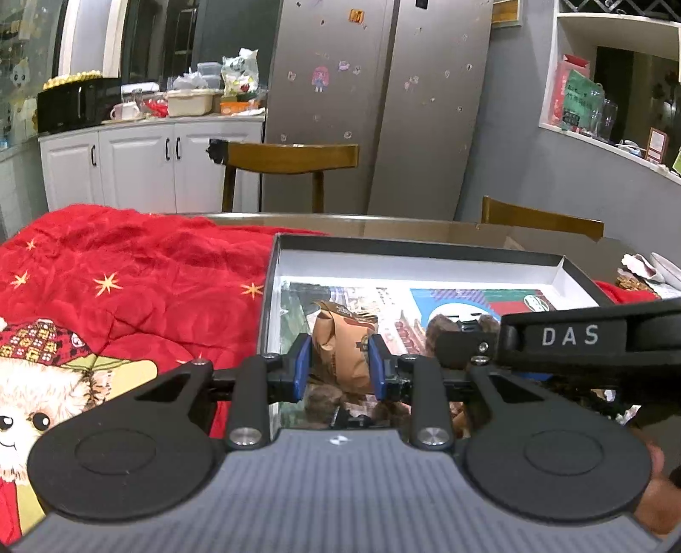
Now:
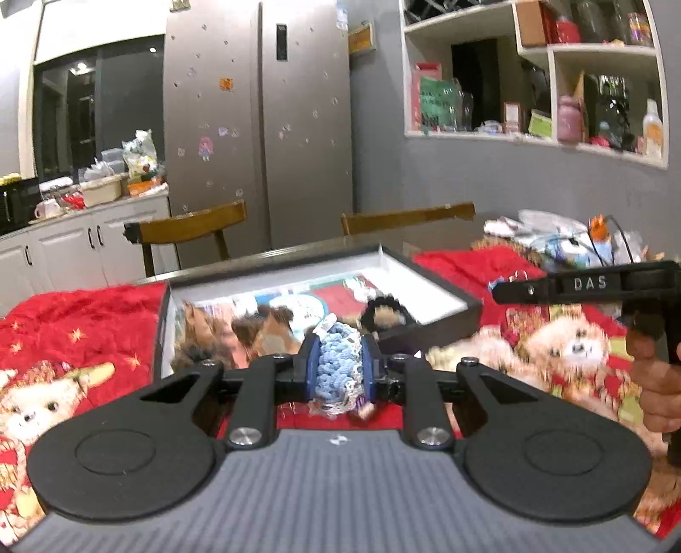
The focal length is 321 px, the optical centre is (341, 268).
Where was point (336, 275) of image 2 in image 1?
[509, 285]
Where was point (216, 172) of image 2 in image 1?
[326, 107]
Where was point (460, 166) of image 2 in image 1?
[593, 178]
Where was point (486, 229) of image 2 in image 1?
[624, 262]
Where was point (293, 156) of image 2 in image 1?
[414, 112]
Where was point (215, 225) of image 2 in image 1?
[316, 164]
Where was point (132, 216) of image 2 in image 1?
[219, 134]
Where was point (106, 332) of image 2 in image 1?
[154, 294]
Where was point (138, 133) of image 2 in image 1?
[243, 51]
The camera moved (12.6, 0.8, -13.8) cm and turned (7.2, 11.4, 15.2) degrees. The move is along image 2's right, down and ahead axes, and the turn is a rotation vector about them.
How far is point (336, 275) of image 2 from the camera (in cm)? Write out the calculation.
In image 1: (509, 285)
Lens distortion: too large to triangulate
Estimated depth ≈ 45.9 cm
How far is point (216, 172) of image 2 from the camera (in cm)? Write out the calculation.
In image 1: (326, 107)
Lens distortion: too large to triangulate
Estimated depth ≈ 127.9 cm
